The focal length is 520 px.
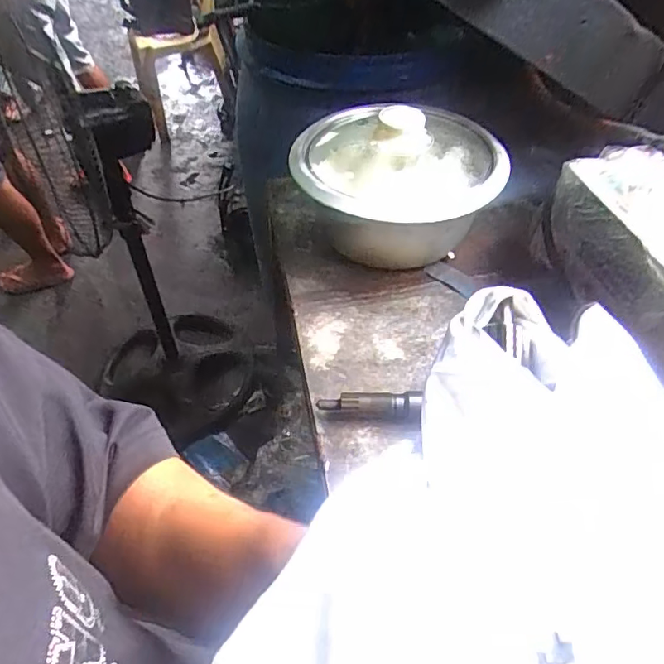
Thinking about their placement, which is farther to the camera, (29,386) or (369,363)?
(369,363)

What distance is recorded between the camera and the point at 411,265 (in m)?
0.56

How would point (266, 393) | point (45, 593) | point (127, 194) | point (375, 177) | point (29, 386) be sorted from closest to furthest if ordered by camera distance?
point (45, 593) → point (29, 386) → point (375, 177) → point (127, 194) → point (266, 393)

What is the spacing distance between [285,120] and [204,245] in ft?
3.87

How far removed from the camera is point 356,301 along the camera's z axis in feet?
1.79

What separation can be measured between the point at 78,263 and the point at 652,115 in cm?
214.9

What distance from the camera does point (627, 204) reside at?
1.451 feet

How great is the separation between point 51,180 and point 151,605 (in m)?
1.21

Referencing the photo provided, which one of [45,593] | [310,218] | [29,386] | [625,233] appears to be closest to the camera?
[45,593]

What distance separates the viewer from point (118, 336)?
185.3 centimetres

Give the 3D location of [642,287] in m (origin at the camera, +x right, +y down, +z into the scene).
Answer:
(0.252, -0.036, 0.423)

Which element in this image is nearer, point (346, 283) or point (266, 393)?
point (346, 283)

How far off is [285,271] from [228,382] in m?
1.15

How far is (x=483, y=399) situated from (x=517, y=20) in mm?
416

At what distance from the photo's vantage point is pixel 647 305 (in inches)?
16.52

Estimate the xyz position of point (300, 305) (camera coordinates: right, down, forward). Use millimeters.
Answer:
(-32, -27, 542)

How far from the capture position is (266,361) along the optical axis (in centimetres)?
137.6

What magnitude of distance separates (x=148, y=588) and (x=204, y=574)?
0.03 meters

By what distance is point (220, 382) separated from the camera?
1.66 metres

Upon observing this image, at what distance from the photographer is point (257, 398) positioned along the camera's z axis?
1612 mm

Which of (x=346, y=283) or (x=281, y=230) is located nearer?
(x=346, y=283)

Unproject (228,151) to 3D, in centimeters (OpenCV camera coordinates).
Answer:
(-53.3, -92.8, 267.0)

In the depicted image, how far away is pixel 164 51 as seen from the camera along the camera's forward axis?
245.9cm
